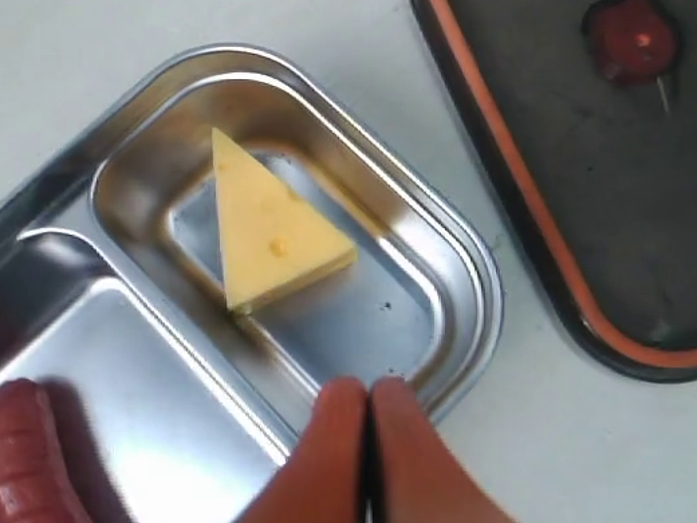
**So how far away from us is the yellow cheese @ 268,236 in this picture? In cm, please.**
The camera is 24.1 cm from the yellow cheese @ 268,236.

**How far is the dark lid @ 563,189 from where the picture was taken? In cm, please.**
I'd estimate 26.8 cm.

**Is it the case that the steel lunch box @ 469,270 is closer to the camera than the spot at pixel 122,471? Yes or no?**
Yes.

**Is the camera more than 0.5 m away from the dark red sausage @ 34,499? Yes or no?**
No.

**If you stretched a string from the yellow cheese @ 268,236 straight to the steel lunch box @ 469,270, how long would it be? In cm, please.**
I get 7.4 cm.

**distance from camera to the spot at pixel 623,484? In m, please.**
Estimated at 0.250 m.

